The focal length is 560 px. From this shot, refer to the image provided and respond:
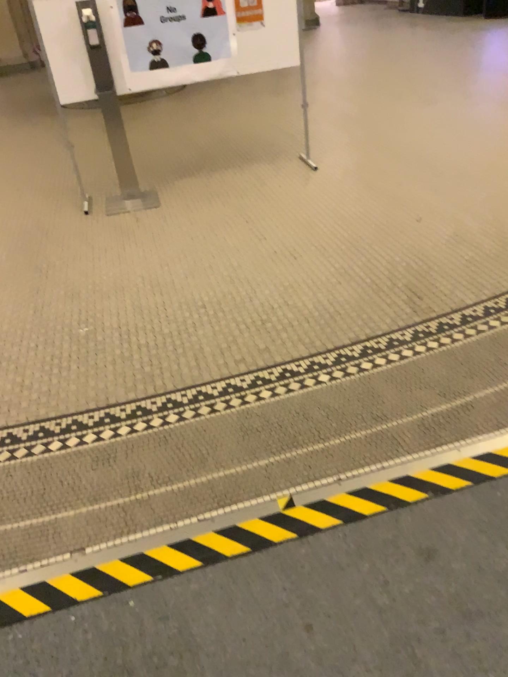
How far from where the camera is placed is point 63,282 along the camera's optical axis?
330cm

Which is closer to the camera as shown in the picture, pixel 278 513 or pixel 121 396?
pixel 278 513

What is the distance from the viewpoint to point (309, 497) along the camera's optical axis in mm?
1765

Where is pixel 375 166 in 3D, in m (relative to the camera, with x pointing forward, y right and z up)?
(4.47, 0.98, 1.31)

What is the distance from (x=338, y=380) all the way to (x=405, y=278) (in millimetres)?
916

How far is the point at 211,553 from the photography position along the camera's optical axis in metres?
1.62

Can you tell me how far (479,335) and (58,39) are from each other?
130 inches

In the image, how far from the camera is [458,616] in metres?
1.39

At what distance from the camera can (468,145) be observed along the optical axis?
468cm

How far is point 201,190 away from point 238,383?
2621mm

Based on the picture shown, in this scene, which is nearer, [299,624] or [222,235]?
[299,624]

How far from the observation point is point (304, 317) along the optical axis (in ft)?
8.77

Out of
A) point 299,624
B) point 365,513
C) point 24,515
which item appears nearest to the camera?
point 299,624

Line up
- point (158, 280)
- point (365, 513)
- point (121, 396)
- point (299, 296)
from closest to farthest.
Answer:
point (365, 513) < point (121, 396) < point (299, 296) < point (158, 280)

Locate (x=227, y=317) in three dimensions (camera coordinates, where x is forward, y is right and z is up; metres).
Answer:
(2.75, -0.12, 0.07)

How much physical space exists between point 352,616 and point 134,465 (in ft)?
2.94

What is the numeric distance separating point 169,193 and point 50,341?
2.17m

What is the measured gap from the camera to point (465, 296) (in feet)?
8.74

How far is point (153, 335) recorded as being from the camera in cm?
268

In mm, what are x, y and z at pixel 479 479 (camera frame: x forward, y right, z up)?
(1738, 701, -458)

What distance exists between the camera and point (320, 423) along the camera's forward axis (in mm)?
2051

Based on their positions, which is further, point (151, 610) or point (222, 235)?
point (222, 235)

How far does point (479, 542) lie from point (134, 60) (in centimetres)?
374
